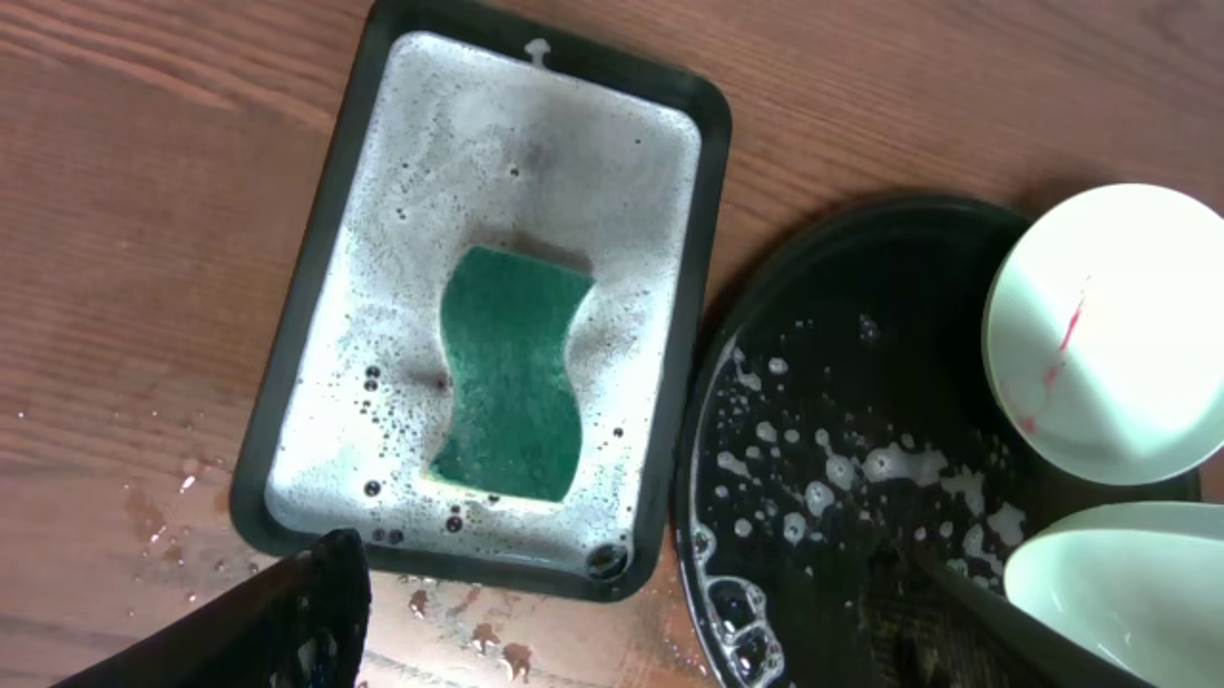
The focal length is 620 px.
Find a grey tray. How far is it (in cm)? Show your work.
Position in the image: (555, 192)
Edges: (297, 265), (693, 332)
Size in the image = √((693 - 297)² + (332 - 265)²) = 402 px
Real size ≈ 19.6 cm
Distance from the camera = focal length × real size / size in the image = 620 × 19.6 / 402 = 30.2 cm
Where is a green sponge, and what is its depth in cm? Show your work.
Position in the image: (509, 373)
Edges: (502, 494), (520, 254)
Size in the image = √((520 - 502)² + (494 - 254)²) = 241 px
Real size ≈ 11.3 cm
Distance from the camera = focal length × real size / size in the image = 620 × 11.3 / 241 = 29.1 cm
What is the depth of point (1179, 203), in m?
0.373
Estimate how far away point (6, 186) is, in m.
0.279
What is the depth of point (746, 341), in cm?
34.6
